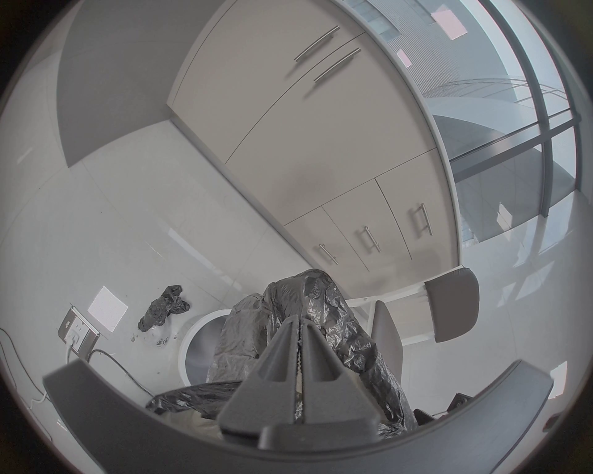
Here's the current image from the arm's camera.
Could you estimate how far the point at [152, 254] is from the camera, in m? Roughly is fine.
0.41
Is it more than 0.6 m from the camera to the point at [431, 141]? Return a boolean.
False
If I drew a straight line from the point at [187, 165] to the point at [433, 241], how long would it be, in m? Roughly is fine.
1.10
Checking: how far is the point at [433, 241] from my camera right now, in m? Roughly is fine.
0.54
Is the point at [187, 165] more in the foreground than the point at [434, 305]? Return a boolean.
False
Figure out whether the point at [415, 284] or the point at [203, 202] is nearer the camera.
point at [415, 284]
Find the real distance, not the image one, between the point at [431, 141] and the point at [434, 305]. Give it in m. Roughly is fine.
0.55
